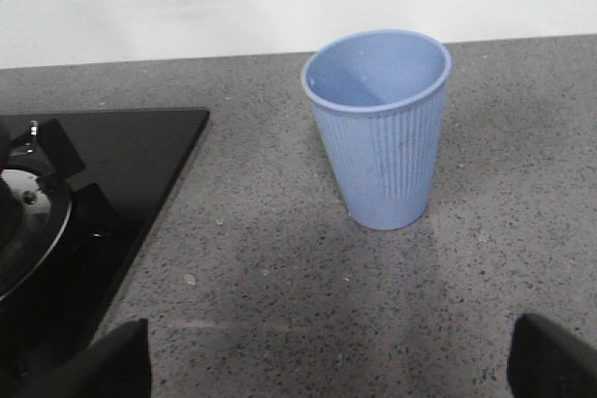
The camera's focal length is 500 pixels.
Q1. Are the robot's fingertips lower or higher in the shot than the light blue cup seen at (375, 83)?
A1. lower

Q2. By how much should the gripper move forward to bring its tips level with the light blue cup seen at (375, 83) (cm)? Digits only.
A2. 22.8

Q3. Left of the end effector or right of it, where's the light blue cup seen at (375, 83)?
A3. right

